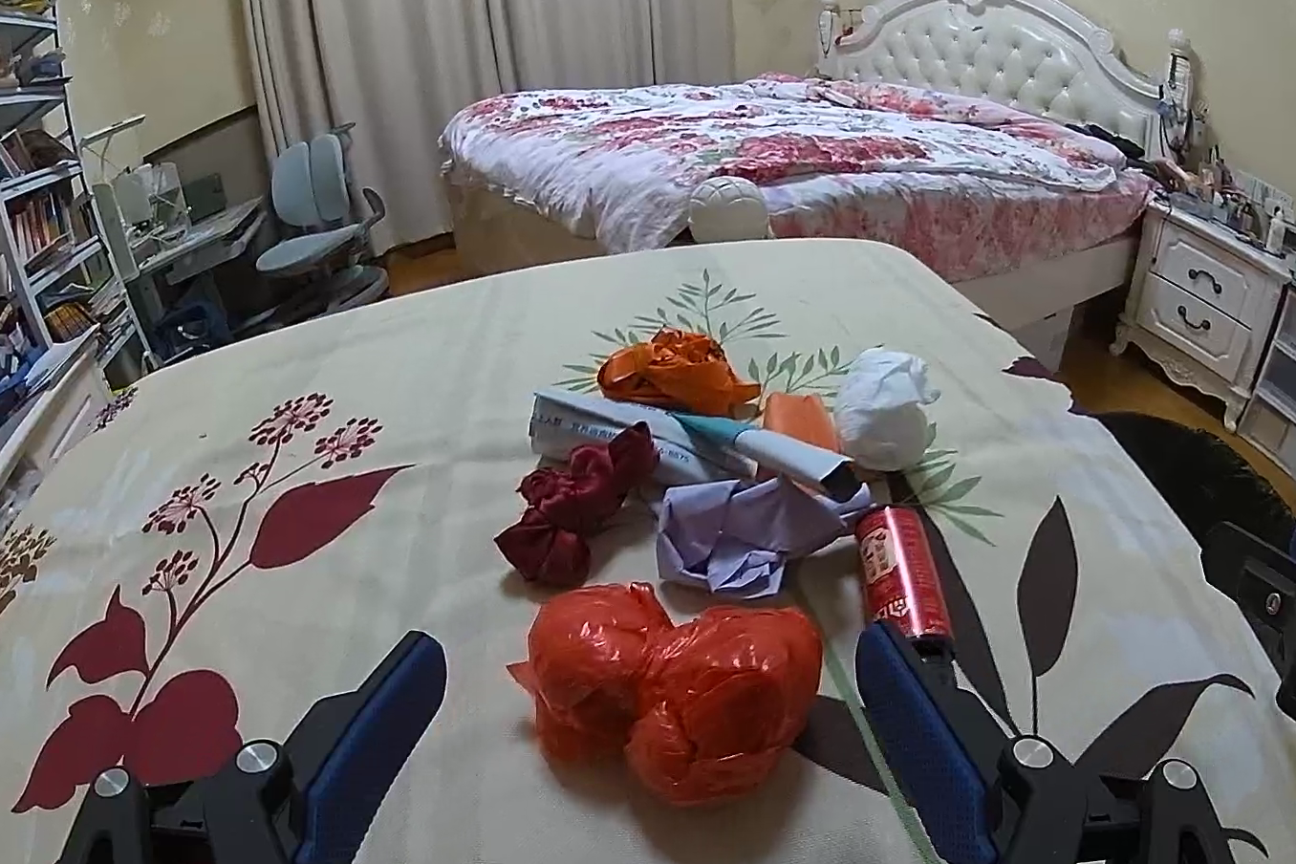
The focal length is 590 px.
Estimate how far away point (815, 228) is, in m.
0.701
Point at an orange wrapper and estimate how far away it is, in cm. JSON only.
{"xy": [668, 370], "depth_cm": 23.3}
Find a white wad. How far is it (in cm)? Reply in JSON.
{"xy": [883, 410], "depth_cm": 19.4}
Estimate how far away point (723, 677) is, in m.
0.115
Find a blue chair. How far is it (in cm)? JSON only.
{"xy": [314, 218], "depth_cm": 200.9}
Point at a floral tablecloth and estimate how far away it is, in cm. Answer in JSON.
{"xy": [257, 447], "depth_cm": 28.5}
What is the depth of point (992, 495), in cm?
20.8
